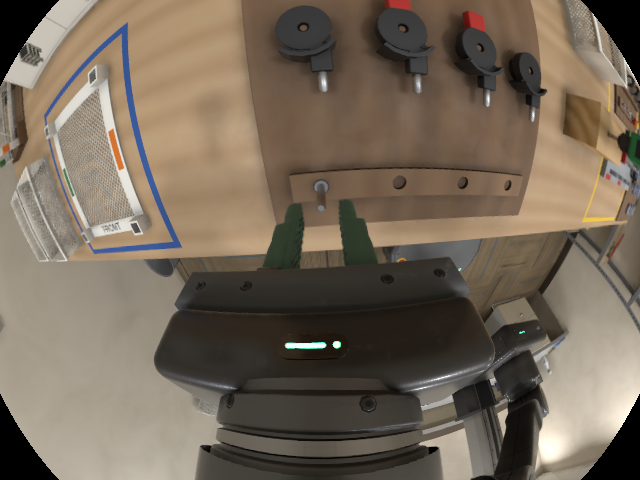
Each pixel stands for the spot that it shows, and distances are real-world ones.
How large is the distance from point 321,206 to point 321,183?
0.153ft

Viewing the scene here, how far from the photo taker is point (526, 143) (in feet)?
0.529

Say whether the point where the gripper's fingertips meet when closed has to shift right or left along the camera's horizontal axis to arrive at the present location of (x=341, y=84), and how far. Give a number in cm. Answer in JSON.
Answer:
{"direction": "right", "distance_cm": 1.8}

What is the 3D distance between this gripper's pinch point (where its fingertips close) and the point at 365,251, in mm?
68

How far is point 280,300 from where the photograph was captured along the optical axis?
67 millimetres

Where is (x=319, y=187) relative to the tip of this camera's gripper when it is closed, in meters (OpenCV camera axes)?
(-0.001, -0.028, 0.032)

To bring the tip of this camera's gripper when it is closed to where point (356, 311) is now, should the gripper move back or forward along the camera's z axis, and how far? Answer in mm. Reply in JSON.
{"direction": "back", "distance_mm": 101}

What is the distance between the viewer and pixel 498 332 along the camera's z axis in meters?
0.412

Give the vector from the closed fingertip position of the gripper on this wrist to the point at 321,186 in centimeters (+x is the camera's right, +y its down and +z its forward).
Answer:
(0.1, -3.0, 3.4)

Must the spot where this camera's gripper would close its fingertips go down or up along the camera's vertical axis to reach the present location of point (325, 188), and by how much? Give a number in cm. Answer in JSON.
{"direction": "up", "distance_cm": 3.0}

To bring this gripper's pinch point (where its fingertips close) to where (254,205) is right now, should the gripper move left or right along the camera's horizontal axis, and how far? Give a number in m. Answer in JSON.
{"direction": "left", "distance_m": 0.076}

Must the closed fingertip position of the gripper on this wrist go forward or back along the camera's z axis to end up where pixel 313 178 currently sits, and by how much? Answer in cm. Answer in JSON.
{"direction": "forward", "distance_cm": 3.9}

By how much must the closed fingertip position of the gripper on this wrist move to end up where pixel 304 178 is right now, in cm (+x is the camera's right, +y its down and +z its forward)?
(-1.6, -3.9, 3.9)

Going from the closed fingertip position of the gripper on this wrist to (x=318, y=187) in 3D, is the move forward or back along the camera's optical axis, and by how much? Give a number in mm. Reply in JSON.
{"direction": "forward", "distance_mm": 34}

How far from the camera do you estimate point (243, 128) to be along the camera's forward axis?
0.603 feet

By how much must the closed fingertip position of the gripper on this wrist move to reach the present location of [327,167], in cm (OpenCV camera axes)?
(0.7, -5.0, 3.8)

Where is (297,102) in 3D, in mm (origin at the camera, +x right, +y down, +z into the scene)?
(-20, -123, 164)

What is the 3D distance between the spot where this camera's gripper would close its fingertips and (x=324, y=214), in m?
0.069
